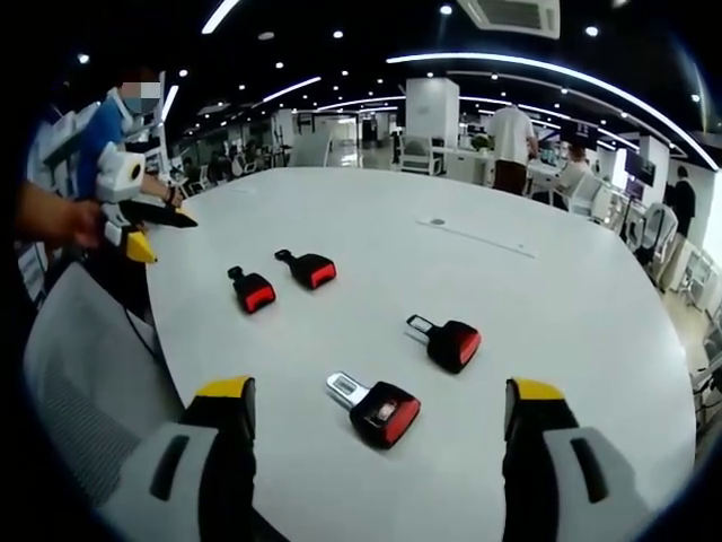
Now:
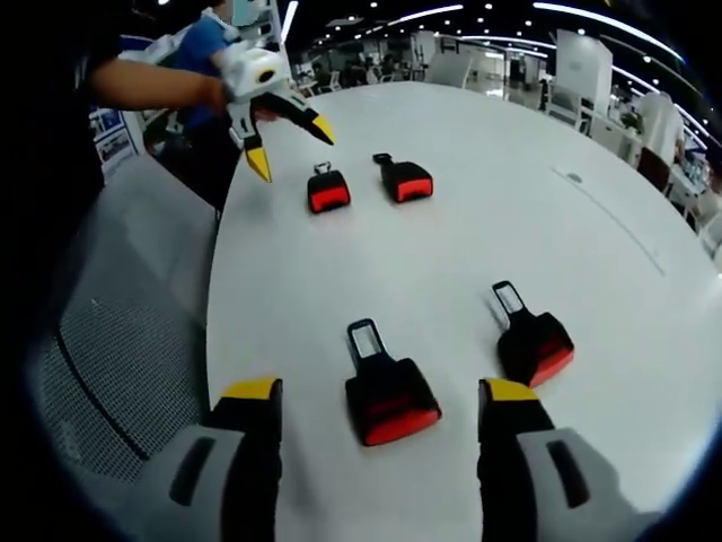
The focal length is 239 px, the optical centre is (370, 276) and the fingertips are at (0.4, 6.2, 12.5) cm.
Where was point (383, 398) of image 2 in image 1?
[379, 406]
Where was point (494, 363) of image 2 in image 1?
[432, 365]
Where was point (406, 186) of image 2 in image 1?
[317, 274]
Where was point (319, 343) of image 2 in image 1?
[307, 399]
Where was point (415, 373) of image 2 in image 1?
[391, 386]
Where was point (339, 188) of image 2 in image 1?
[264, 287]
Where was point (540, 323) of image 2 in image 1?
[448, 329]
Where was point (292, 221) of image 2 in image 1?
[234, 323]
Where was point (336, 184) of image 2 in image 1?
[261, 284]
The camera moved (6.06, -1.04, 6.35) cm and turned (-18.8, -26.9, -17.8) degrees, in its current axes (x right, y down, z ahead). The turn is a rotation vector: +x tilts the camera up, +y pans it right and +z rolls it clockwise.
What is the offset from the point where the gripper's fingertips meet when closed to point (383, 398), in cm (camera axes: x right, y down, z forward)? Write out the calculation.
Match in image 1: (379, 406)
Lens distortion: too large to triangulate
Estimated depth: about 12.2 cm
Right of the camera: about 0.7 cm
Down from the camera: about 6.9 cm
From the fingertips = (right, down, depth) - fingertips = (0.7, 6.9, 12.2) - (0.4, 6.2, 12.5) = (0.3, 0.7, -0.3) cm
Between the fingers? yes
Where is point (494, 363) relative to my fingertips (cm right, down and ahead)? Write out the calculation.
Match in image 1: (432, 365)
Lens distortion: too large to triangulate
Estimated depth: about 14.9 cm
Right of the camera: about 9.0 cm
Down from the camera: about 6.3 cm
From the fingertips = (right, down, depth) - fingertips = (9.0, 6.3, 14.9) - (0.4, 6.2, 12.5) = (8.6, 0.1, 2.4) cm
Between the fingers? no
